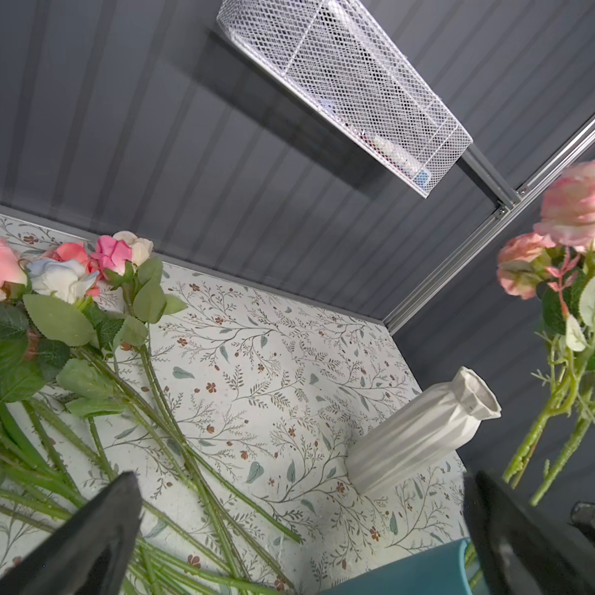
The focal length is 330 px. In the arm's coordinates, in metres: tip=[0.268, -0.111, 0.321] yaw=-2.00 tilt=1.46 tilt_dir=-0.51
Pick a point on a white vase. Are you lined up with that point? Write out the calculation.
White vase: at (434, 424)
Where the gripper would land if lowered vertically: below the picture
Offset right in the picture: about 0.309 m
Offset up in the picture: about 0.228 m
Picture right, in the arm's axes = (cos(yaw), sin(yaw)) = (cos(-2.00), sin(-2.00)) = (-0.416, -0.909)
Picture up, in the arm's axes = (-sin(yaw), cos(yaw)) = (0.909, -0.416)
Move = offset right * picture right + offset up * picture up = 0.309 * (-0.416, -0.909) + 0.228 * (0.909, -0.416) = (0.079, -0.376) m
Goal = tip + move = (0.268, -0.111) + (0.079, -0.376) = (0.347, -0.487) m
Distance to move = sqrt(0.079^2 + (-0.376)^2) = 0.384 m
Lined up (within 0.02 m)? 0.384 >= 0.02, so no
